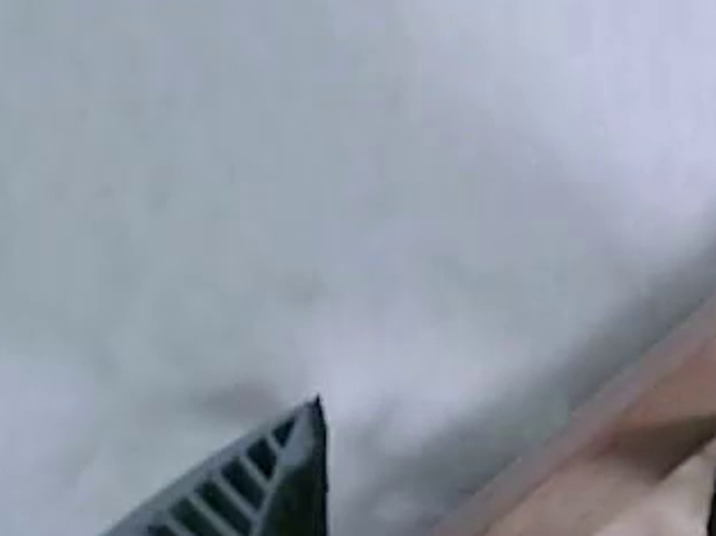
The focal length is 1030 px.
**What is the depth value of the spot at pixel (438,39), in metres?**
Relative to the camera, the spot at pixel (438,39) sits at a depth of 0.123 metres.

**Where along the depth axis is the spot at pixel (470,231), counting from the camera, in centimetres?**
Along the camera's viewing axis, the spot at pixel (470,231) is 13.2 centimetres out.

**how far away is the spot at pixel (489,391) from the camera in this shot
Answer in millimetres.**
Measured from the camera, the spot at pixel (489,391) is 139 millimetres away.

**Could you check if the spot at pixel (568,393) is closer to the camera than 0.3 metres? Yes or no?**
yes

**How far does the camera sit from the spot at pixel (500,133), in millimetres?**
Relative to the camera, the spot at pixel (500,133) sits at a depth of 128 millimetres.

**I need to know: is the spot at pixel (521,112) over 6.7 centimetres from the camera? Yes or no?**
yes

